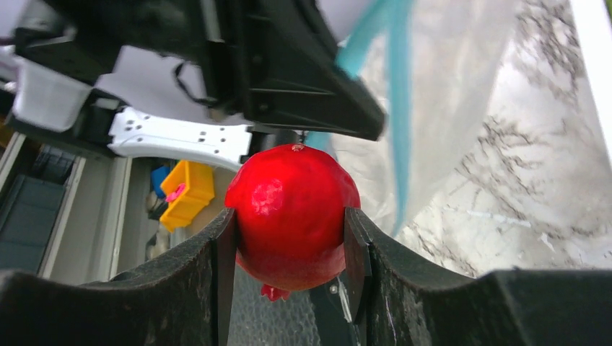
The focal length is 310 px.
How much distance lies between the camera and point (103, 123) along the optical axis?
1.411 feet

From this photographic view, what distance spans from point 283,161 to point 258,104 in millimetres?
65

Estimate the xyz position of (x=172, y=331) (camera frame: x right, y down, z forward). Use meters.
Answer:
(-0.029, 0.034, 0.067)

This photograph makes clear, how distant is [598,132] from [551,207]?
0.271 feet

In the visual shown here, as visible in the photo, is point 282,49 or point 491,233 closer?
point 282,49

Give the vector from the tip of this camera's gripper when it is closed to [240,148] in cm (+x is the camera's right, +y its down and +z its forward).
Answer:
(-8.6, -5.5, 28.1)

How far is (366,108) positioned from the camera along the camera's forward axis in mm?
174

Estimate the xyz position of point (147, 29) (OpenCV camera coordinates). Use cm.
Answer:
(-10.0, -9.1, 19.2)

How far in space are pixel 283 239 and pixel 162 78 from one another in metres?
0.627

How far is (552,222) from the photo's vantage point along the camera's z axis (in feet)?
0.969

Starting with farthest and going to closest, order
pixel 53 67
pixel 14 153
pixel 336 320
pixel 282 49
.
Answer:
1. pixel 14 153
2. pixel 336 320
3. pixel 53 67
4. pixel 282 49

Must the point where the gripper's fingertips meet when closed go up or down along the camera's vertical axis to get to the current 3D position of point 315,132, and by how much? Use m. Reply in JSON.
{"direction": "up", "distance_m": 0.048}

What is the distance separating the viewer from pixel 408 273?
0.072m

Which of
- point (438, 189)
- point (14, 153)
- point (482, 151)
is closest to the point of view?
point (482, 151)

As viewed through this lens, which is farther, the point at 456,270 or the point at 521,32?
the point at 521,32

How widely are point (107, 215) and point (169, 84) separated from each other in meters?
1.848

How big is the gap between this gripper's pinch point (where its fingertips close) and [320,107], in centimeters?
6.9

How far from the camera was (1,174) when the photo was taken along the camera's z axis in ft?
5.465

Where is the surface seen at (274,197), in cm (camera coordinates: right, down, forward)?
(-1.4, 0.9, 13.3)

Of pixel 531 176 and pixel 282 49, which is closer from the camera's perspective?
pixel 282 49

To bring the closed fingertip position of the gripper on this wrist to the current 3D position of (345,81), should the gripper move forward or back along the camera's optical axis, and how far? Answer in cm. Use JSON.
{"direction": "forward", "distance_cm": 2.1}

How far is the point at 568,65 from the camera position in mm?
328

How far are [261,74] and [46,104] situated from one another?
12.03 inches

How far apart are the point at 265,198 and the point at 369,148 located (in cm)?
37.2

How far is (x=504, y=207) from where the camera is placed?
12.91 inches

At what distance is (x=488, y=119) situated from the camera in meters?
0.369

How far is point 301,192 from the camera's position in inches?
5.32
